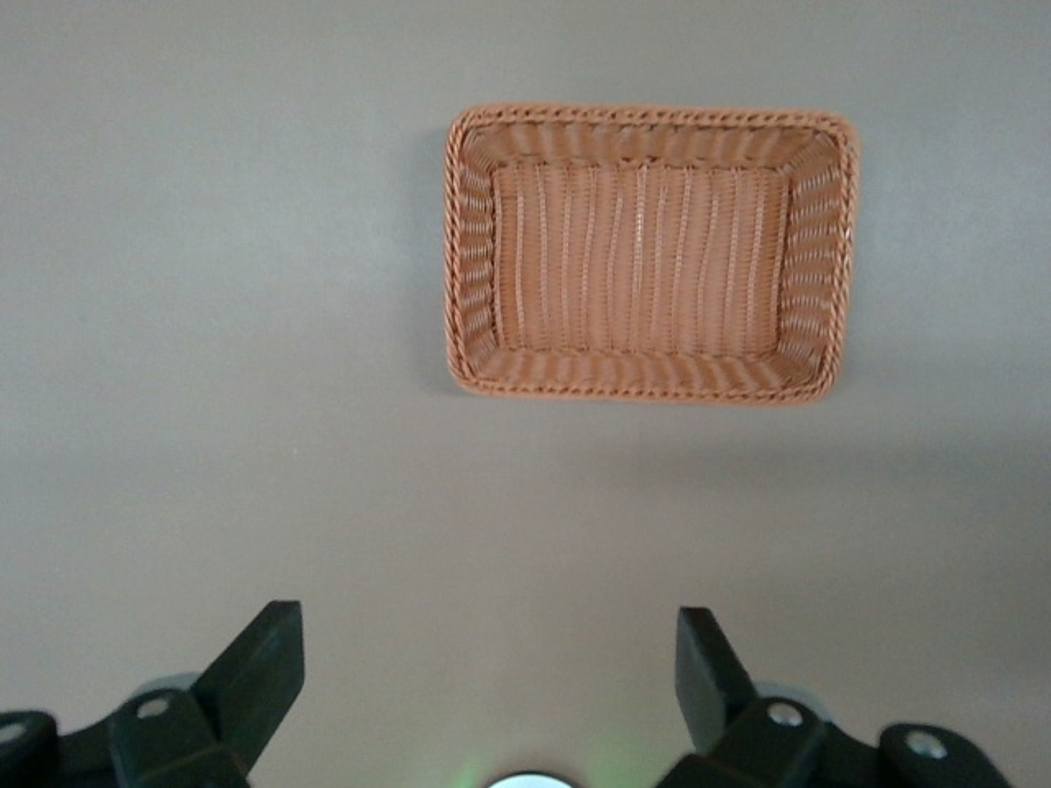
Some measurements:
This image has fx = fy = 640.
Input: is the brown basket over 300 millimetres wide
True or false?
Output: false
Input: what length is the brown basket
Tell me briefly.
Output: Around 344 millimetres, longest side.
